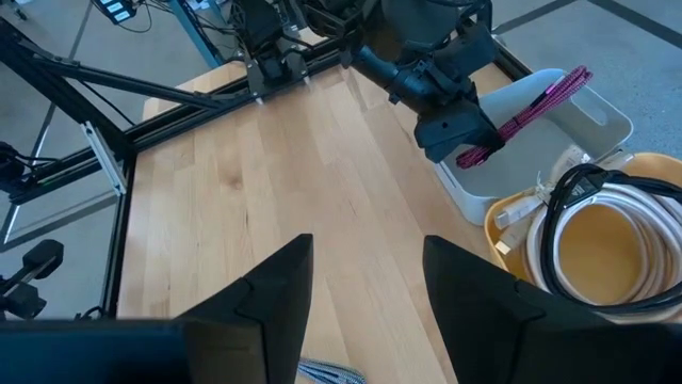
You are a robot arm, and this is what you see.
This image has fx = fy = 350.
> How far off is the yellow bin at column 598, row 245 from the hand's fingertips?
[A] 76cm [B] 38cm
[B]
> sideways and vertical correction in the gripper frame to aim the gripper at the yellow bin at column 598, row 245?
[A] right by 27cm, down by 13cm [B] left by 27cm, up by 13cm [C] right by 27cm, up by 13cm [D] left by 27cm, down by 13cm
[A]
